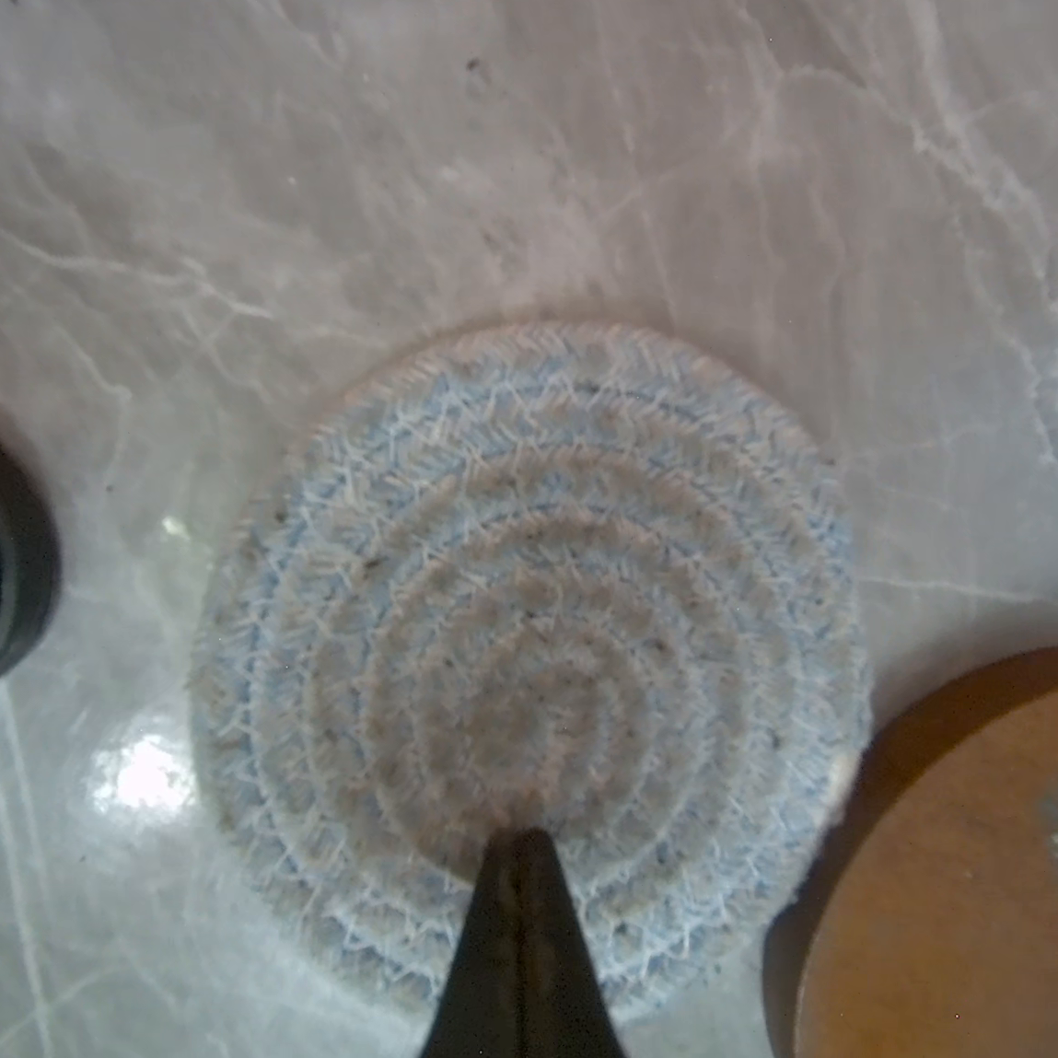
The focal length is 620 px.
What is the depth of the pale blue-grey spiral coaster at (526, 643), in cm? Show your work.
Physical size ≈ 10.5 cm
Opposite edges: (195, 651), (866, 683)
Size in the image = √((866 - 195)² + (683 - 651)²) = 672 px
Depth = focal length × physical size / size in the image = 620 × 10.5 / 672 = 9.7 cm
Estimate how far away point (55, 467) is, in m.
0.091
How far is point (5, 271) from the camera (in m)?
0.087
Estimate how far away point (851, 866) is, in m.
0.096
